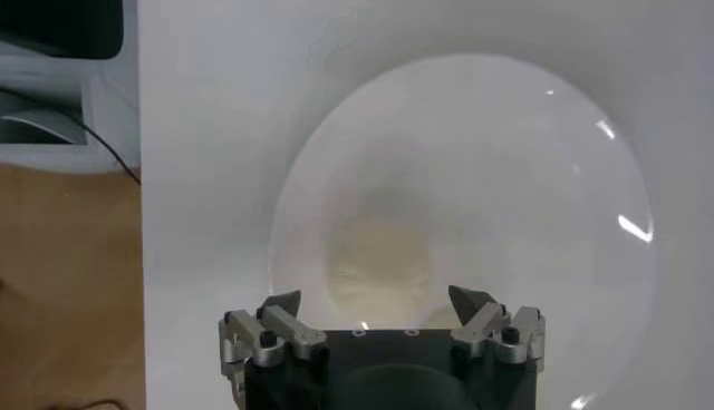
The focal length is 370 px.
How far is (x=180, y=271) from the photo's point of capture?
0.283 metres

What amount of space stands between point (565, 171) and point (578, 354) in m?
0.156

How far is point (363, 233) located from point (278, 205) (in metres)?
0.070

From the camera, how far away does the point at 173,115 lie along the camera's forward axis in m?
0.276

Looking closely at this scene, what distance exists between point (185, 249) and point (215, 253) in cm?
2.3

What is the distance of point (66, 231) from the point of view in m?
0.965

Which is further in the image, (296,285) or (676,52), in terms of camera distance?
(676,52)

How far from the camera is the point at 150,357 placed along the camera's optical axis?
284 millimetres

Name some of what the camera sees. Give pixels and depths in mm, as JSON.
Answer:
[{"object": "baozi", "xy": [377, 262], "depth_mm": 293}]

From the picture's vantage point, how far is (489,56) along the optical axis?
26.9cm

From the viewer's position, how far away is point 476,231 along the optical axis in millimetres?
305

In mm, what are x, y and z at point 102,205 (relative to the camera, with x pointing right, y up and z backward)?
(-687, 17, -970)

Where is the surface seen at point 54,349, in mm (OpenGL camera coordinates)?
(-824, -371, -981)

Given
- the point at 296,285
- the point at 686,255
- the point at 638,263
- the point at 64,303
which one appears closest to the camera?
the point at 296,285

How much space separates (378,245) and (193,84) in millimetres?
188

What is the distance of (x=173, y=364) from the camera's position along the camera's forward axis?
0.939 feet

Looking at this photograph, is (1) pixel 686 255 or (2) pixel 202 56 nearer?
(2) pixel 202 56

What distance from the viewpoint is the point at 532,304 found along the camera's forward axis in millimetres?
314
